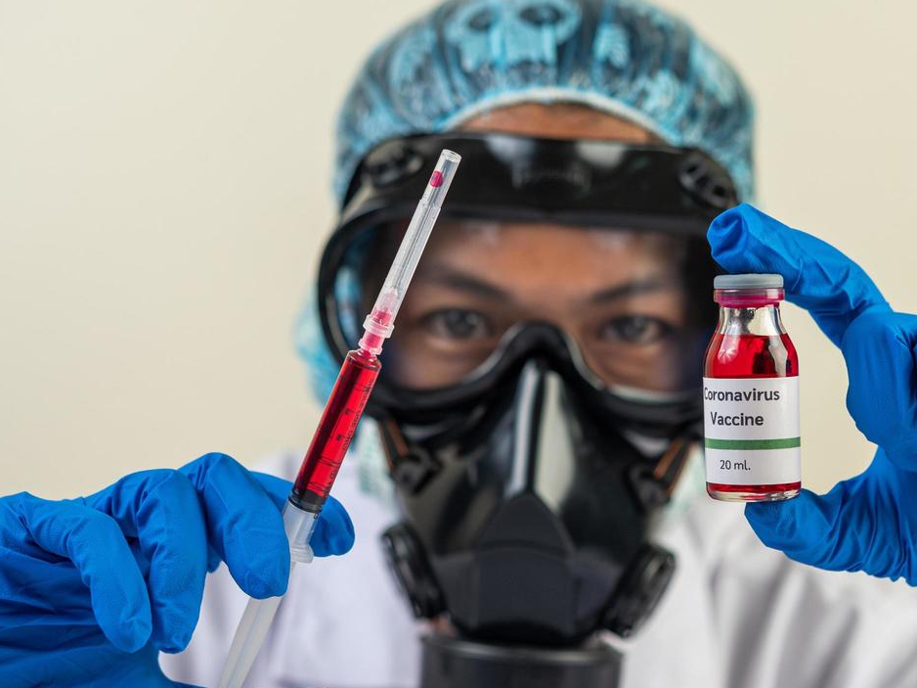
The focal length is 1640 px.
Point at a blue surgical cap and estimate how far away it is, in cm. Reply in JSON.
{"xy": [540, 69], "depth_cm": 57.9}
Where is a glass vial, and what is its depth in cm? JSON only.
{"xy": [751, 395], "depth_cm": 39.0}
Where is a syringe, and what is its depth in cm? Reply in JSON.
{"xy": [335, 436], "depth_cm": 42.1}
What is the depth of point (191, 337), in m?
0.681
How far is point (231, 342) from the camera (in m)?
0.692
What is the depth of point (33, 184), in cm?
65.4
